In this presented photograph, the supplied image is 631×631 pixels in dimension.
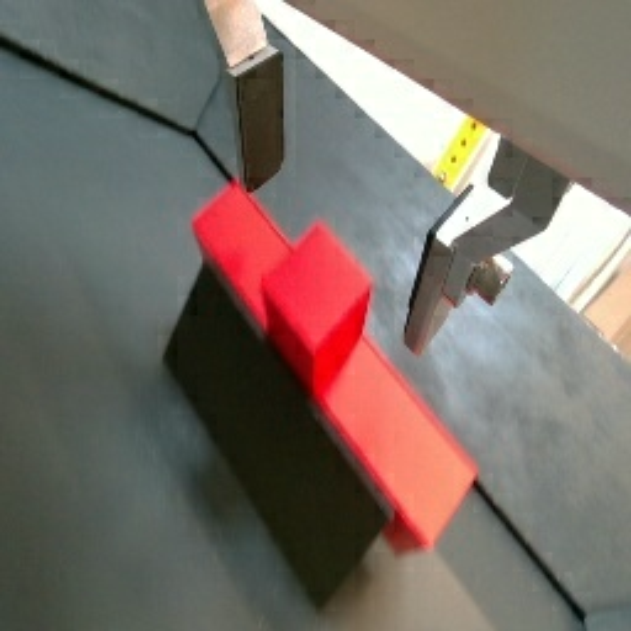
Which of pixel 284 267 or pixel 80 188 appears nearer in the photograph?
pixel 284 267

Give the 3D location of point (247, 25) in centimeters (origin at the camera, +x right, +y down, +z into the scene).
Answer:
(-2.1, -7.6, 13.2)

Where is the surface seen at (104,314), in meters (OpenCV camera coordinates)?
(-0.103, -0.002, 0.194)

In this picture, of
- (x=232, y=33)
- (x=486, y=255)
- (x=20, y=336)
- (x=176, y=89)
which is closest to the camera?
(x=486, y=255)

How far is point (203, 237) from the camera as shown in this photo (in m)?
0.19

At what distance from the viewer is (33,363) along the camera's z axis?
0.15 meters

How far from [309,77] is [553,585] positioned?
50.9 centimetres

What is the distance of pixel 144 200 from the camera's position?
302 millimetres

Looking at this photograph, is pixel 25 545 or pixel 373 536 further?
pixel 373 536

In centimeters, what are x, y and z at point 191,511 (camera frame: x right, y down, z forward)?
(-4.7, 5.8, 15.4)

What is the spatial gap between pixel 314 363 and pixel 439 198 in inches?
14.68

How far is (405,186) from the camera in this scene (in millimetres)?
466

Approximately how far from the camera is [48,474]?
129mm

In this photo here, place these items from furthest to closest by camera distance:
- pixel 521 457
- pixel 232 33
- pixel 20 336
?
pixel 521 457 → pixel 20 336 → pixel 232 33

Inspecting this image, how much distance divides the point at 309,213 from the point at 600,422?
33.4cm

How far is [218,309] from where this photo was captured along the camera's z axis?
181 millimetres

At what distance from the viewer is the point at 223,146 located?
0.49 meters

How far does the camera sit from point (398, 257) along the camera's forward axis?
1.410 feet

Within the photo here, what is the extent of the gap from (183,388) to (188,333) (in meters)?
0.02

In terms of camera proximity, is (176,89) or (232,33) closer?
(232,33)

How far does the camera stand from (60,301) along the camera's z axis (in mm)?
181

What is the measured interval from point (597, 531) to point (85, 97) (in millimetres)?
547

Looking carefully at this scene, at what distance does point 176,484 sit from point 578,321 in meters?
0.42
